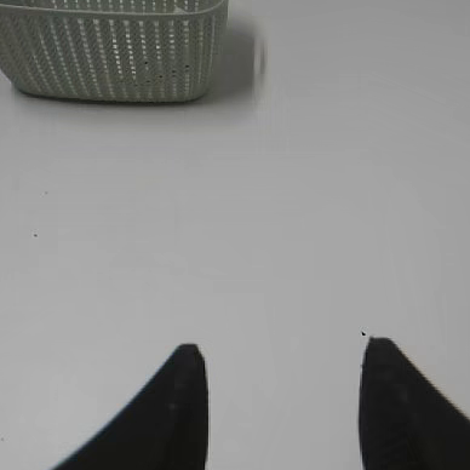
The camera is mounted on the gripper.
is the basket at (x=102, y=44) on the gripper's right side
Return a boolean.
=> False
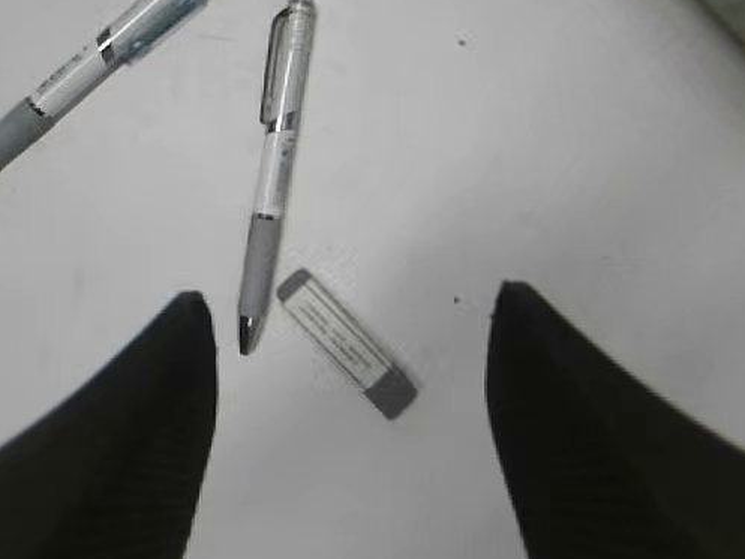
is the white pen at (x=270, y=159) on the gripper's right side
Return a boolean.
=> False
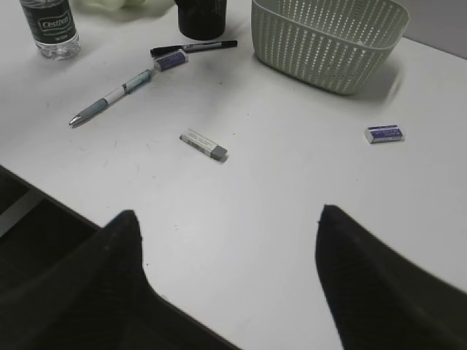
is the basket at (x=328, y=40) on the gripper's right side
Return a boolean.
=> True
